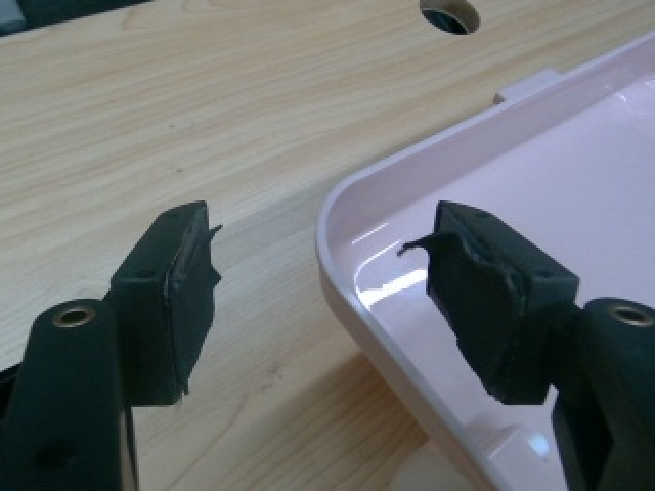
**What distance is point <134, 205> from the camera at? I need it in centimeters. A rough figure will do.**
21 centimetres.

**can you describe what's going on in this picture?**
two black gripper fingers with ragged, torn-looking pads reach in over a light wood-grain surface. a shiny pale pink plastic piece with rounded corners takes up the right side. there's also a round hole in the wood near the top.

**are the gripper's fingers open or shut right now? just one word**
open

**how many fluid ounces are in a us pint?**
16 fluid ounces

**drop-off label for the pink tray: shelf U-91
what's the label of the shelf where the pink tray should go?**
the pink tray should go on shelf U-91.

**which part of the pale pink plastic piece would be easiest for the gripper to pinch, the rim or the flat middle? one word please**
rim

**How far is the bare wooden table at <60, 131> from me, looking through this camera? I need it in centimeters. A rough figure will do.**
22 centimetres.

